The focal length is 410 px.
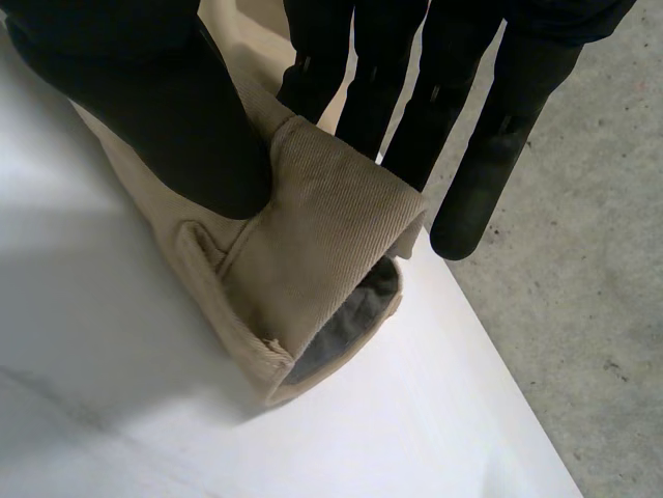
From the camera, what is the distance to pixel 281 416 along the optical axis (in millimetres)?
164

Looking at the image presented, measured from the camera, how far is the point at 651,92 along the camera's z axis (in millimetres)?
452

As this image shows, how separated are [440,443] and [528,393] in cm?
32.8

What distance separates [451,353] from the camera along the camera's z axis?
1.203 feet

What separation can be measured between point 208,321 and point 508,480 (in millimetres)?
280

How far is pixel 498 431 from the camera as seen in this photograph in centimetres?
35.6

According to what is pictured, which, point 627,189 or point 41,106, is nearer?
point 41,106

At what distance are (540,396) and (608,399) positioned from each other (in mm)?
73

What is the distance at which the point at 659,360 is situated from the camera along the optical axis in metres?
0.45

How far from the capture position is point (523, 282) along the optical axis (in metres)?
0.52

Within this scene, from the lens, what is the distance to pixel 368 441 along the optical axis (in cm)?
19.9

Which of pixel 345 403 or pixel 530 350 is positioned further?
pixel 530 350

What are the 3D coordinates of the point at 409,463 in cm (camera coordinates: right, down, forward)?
(4.4, 11.6, 21.6)

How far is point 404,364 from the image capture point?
0.902 ft

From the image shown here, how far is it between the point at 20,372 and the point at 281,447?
92 millimetres

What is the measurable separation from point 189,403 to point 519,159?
1.664 feet

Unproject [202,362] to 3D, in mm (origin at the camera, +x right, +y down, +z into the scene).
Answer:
(-46, 43, 149)

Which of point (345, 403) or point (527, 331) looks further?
point (527, 331)

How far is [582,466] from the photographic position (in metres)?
0.49

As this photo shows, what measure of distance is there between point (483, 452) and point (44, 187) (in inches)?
12.53

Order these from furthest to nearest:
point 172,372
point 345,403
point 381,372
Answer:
point 381,372
point 345,403
point 172,372

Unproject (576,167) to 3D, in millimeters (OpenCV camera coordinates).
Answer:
(300, -94, 488)

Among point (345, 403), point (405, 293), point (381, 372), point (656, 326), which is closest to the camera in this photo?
point (345, 403)
